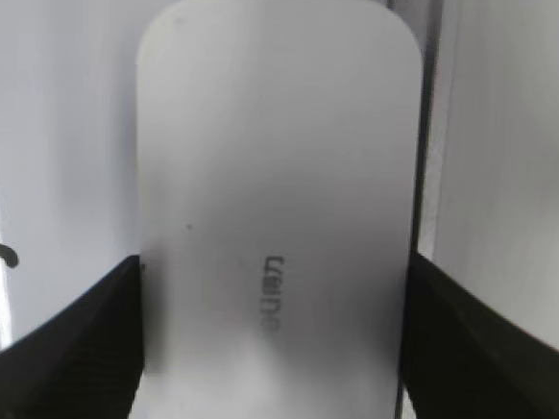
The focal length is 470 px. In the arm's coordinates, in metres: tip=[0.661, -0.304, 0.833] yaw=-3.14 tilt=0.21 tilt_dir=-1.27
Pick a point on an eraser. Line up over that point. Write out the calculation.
Eraser: at (275, 261)
Going straight down, the gripper lands at: (270, 284)
Offset right in the picture: about 0.002 m
Offset up in the picture: about 0.010 m
Picture right, in the arm's axes = (cos(yaw), sin(yaw)) = (cos(-3.14), sin(-3.14)) = (-1.000, -0.002)
Picture up, in the arm's axes = (-sin(yaw), cos(yaw)) = (0.002, -1.000)
Move = offset right * picture right + offset up * picture up = 0.002 * (-1.000, -0.002) + 0.010 * (0.002, -1.000) = (-0.002, -0.010) m
Goal = tip + move = (0.661, -0.304) + (-0.002, -0.010) = (0.659, -0.314) m
Distance to move = sqrt((-0.002)^2 + (-0.010)^2) = 0.010 m
Lined up already (within 0.02 m)? 0.010 < 0.02, so yes
